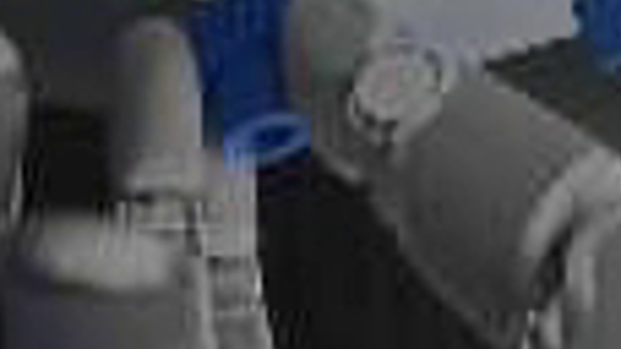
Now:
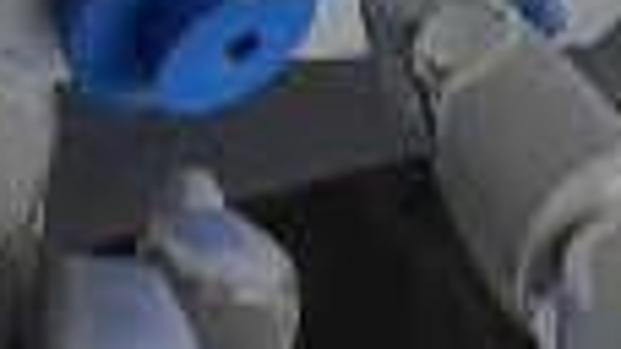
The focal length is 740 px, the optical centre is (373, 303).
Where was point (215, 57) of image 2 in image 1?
moved
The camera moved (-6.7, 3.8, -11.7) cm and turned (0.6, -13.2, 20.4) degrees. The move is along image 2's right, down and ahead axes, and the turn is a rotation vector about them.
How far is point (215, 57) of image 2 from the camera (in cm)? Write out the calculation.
Same point in image 1: it moved, so can't triangulate
Estimated depth ≈ 13.0 cm
